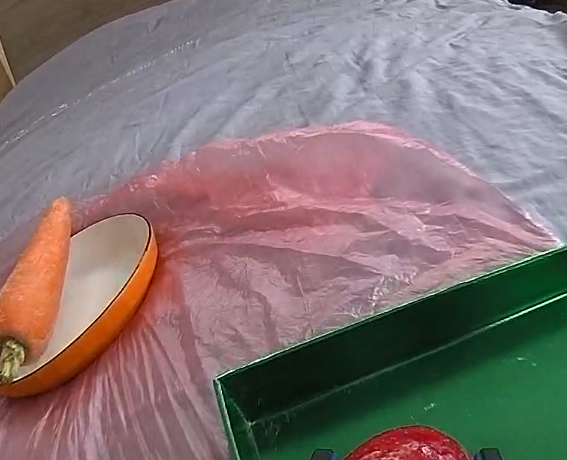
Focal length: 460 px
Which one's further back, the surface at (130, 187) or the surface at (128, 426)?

surface at (130, 187)

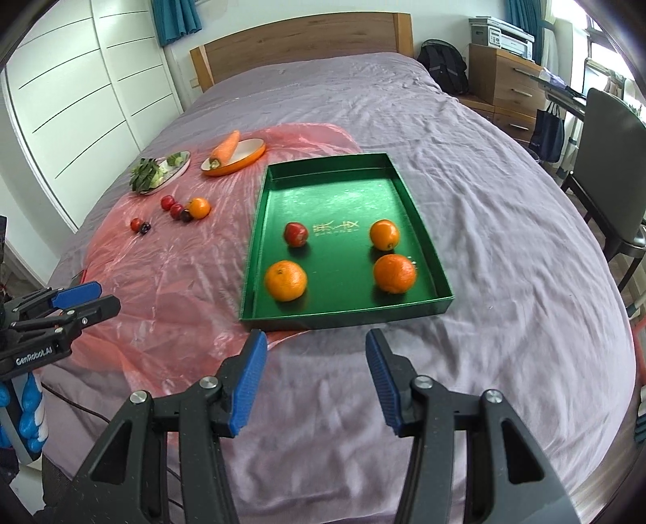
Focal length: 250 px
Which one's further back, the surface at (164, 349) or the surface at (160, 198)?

surface at (160, 198)

